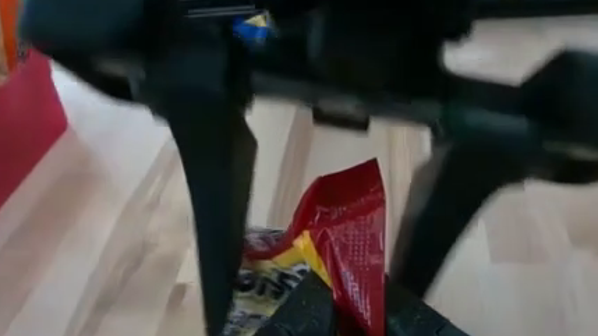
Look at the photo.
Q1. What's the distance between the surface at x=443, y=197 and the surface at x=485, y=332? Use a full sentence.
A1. A straight line from the surface at x=443, y=197 to the surface at x=485, y=332 would be 12.0cm long.

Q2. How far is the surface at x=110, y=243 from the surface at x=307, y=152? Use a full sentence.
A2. Going straight from the surface at x=110, y=243 to the surface at x=307, y=152 covers 14.8cm.

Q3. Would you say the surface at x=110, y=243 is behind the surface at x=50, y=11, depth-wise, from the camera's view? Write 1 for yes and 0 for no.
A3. 1

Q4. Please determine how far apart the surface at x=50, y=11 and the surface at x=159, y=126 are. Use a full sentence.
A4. As the crow flies, the surface at x=50, y=11 to the surface at x=159, y=126 is 26.6cm.

